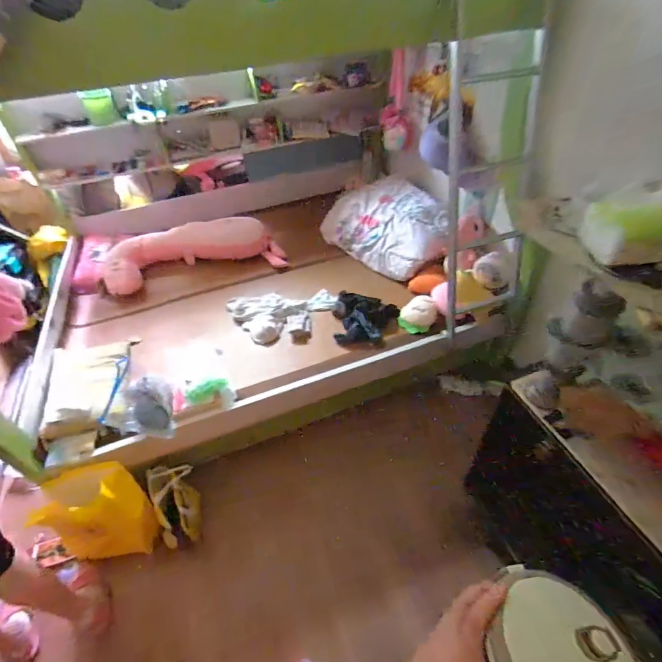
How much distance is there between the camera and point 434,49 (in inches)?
68.20

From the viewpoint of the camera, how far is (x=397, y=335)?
159.1 centimetres

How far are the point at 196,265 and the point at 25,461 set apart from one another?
1.262m

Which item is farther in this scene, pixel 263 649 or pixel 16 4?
pixel 263 649

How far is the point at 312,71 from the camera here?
196.6cm

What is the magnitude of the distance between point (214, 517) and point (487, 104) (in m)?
1.906

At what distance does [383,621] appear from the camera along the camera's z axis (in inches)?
45.25

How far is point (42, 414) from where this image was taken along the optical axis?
1.344m

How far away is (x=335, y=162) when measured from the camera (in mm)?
2348

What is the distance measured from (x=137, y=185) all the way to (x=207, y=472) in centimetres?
182.2

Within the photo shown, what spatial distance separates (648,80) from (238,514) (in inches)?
71.85

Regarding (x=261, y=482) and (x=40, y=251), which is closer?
(x=261, y=482)

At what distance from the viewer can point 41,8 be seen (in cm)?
78.9

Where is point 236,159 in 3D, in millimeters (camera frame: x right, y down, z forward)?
(-587, -1061, 2298)

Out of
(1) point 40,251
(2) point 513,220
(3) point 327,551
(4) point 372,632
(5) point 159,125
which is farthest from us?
(1) point 40,251

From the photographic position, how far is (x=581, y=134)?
1.141 meters

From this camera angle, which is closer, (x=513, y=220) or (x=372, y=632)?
(x=372, y=632)

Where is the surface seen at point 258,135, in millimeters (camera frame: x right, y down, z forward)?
(-427, -1153, 2194)

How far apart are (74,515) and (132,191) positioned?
6.125 ft

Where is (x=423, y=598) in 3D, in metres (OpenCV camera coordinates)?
(0.272, 0.781, 1.086)

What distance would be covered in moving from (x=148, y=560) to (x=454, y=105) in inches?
71.37

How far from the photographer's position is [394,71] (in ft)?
6.434

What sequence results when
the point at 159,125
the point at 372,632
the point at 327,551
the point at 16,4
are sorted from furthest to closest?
the point at 159,125 → the point at 327,551 → the point at 372,632 → the point at 16,4
